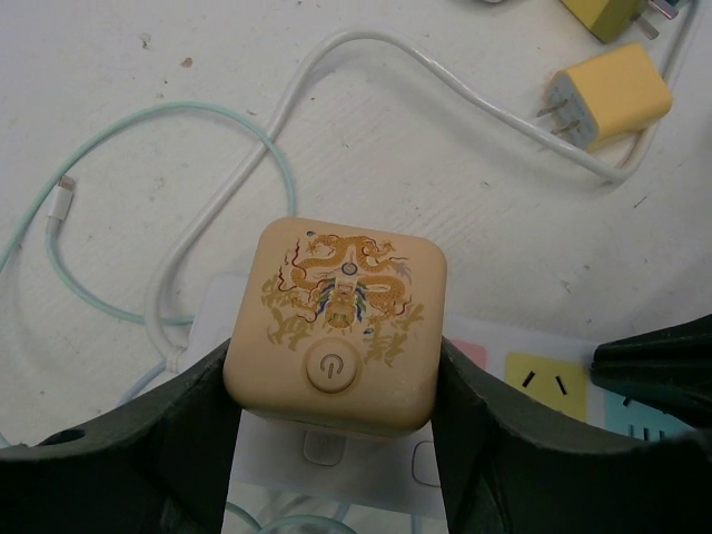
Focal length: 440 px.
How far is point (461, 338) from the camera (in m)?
0.174
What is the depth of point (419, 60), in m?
0.234
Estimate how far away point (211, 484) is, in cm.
10.5
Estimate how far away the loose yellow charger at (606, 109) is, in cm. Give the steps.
Physical span ≈ 4.1 cm
Endpoints: (585, 60), (619, 137)
Span in the image = √((619 − 585)² + (137 − 60)²) = 84 px
Distance = focal length × physical span ÷ span in the image = 440 × 4.1 ÷ 84 = 21.5 cm
